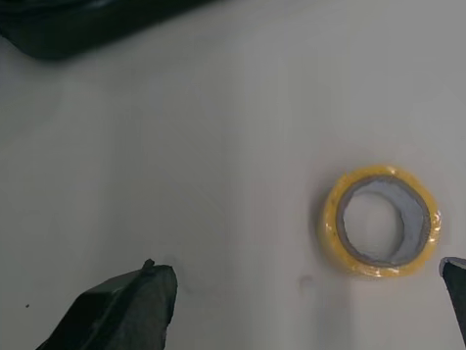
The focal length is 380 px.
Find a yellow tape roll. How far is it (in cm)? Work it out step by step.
Position in the image: (389, 180)
Opposite edges: (323, 210), (438, 233)
Size in pixels = √((438 - 323)² + (233 - 210)²) = 117 px
Real size ≈ 4.6 cm
Distance from the camera = focal length · real size / size in pixels = 380 · 4.6 / 117 = 14.9 cm
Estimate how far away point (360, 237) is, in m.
0.15
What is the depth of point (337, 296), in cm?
14.8
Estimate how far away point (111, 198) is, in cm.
14.4
